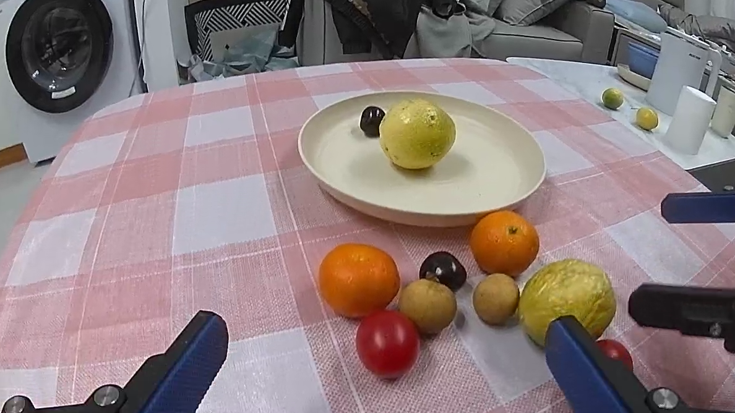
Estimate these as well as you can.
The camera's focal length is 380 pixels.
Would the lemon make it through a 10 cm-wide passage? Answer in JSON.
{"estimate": true}

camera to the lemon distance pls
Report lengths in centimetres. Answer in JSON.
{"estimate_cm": 27.3}

